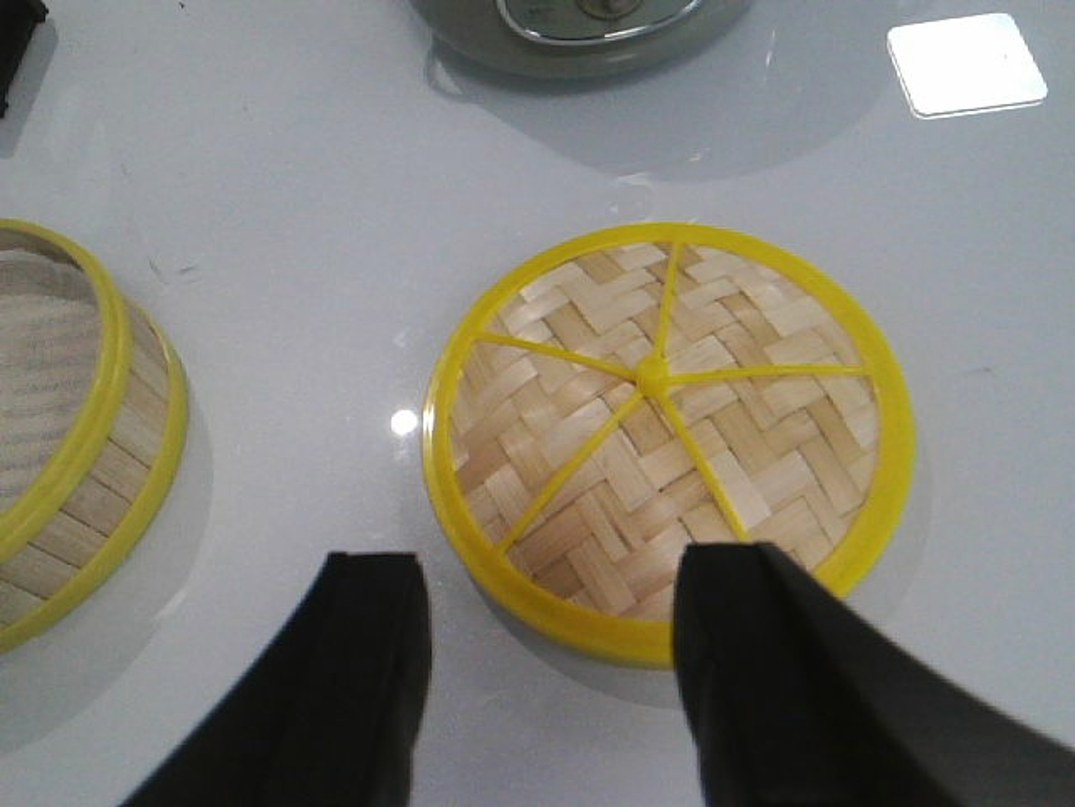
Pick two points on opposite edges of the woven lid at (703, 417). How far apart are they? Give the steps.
Real size ≈ 21.9 cm
Endpoints: (442, 523), (886, 345)
Size in pixels = sqrt((886 - 442)^2 + (523 - 345)^2) = 478 px
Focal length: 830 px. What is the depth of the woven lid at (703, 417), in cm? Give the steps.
Depth = focal length * real size / size in pixels = 830 * 21.9 / 478 = 38.0 cm
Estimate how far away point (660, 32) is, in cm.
47.6
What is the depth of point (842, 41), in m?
0.52
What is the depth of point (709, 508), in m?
0.34
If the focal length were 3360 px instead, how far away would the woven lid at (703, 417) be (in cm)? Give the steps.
Depth = focal length * real size / size in pixels = 3360 * 21.9 / 478 = 153.9 cm
